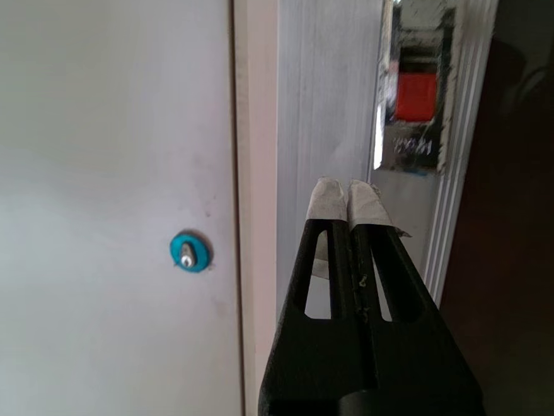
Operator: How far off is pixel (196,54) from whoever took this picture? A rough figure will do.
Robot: The camera is 39 cm from pixel (196,54).
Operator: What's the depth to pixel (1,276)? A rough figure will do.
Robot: Looks like 57 cm.
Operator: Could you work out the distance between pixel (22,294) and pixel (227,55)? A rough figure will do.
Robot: Best guess: 44 cm.
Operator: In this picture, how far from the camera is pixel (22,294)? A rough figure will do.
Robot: Close to 57 cm.
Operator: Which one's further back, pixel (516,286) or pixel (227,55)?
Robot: Looks like pixel (227,55).
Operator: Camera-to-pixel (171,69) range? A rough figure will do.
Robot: Maybe 40 cm.
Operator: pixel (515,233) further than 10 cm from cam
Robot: yes
